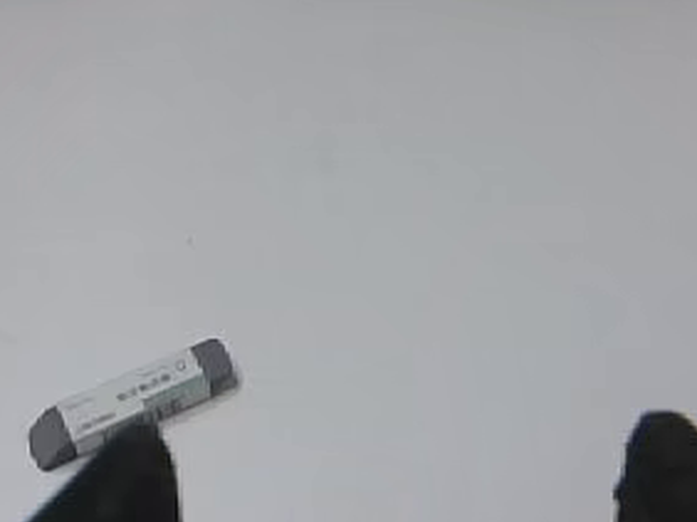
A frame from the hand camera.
Input: the camera and the surface at (107, 322) more than 70 cm apart? (Y/N)
Output: N.
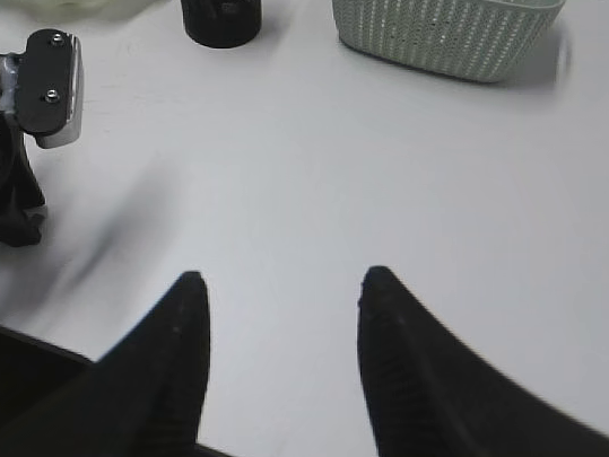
Input: the camera and the surface at (133, 269) more than 60 cm apart? (Y/N)
Output: N.
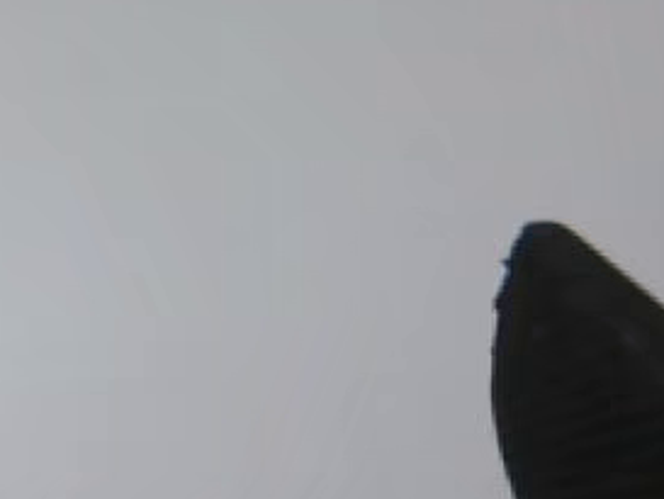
Input: the camera and the surface at (188, 356) more than 55 cm apart? (Y/N)
Output: N.
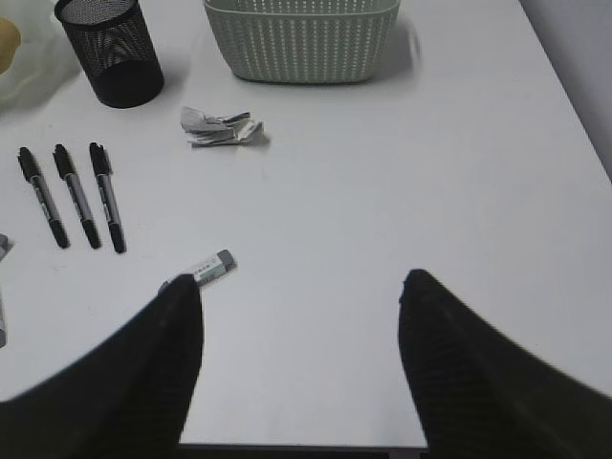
Input: the camera and the surface at (480, 65) more than 34 cm apart? (Y/N)
Output: Y.
